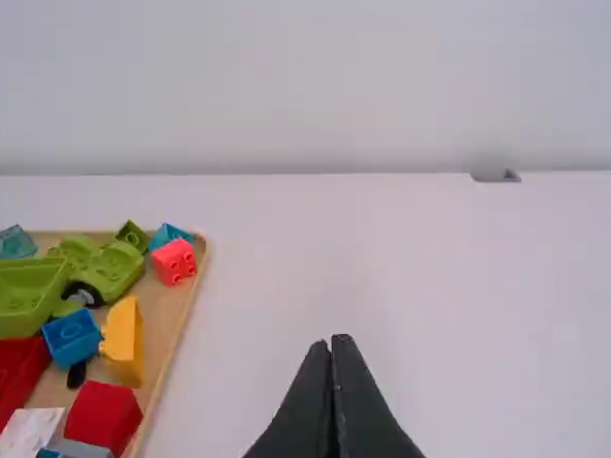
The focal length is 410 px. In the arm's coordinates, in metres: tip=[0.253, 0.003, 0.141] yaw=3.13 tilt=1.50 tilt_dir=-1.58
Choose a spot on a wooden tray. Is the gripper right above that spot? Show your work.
Wooden tray: pixel (170, 318)
Spot straight below the gripper: below the picture
Gap right in the picture: about -0.137 m
Gap up in the picture: about 0.184 m
Picture right, in the arm's axes = (cos(yaw), sin(yaw)) = (cos(3.13), sin(3.13)) = (-1.000, 0.012)
Picture up, in the arm's axes = (-sin(yaw), cos(yaw)) = (-0.012, -1.000)
Move = gap right * picture right + gap up * picture up = -0.137 * (-1.000, 0.012) + 0.184 * (-0.012, -1.000) = (0.135, -0.186) m
Target = tip + move = (0.253, 0.003) + (0.135, -0.186) = (0.388, -0.183) m
Distance to move = sqrt(0.135^2 + (-0.186)^2) = 0.230 m
Lined up (within 0.02 m)? 0.230 >= 0.02, so no
